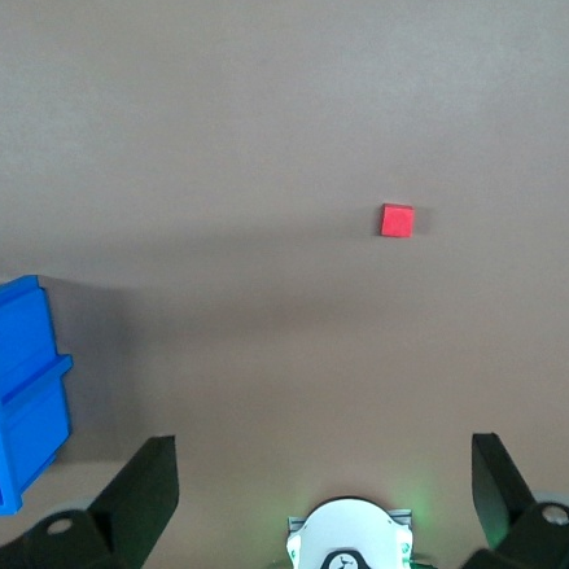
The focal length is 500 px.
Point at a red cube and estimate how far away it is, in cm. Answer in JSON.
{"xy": [394, 220], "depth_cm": 61.1}
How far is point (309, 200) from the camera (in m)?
0.64
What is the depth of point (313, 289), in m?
0.67
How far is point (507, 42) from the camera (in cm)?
58.9
